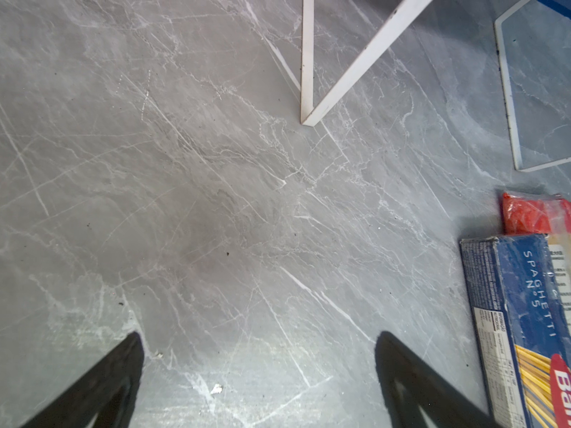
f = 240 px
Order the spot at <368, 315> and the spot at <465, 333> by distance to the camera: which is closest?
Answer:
the spot at <368, 315>
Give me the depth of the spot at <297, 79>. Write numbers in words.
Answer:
twenty-three centimetres
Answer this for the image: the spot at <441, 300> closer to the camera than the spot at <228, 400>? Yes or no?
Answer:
no
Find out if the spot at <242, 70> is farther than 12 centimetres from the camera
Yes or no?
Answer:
yes
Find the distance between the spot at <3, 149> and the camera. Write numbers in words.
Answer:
fourteen centimetres
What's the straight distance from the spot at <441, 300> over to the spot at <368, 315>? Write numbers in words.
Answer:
eight centimetres
